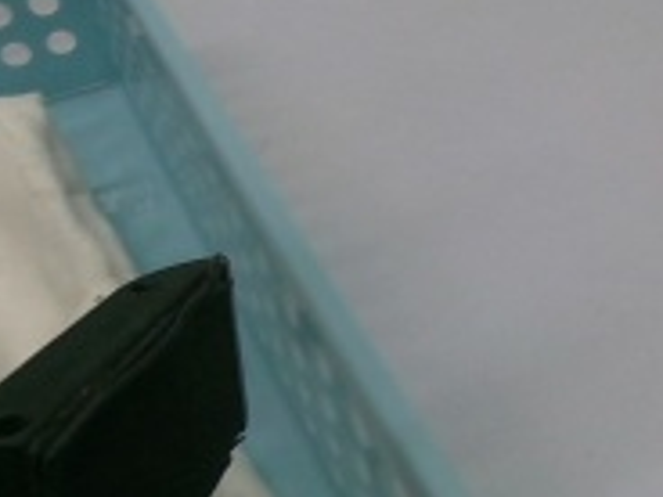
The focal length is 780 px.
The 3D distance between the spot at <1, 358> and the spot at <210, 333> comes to 13.9cm.
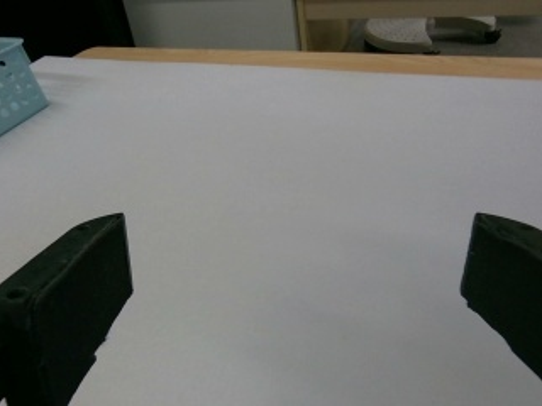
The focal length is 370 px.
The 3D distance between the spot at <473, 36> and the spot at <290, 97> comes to 180.1cm.
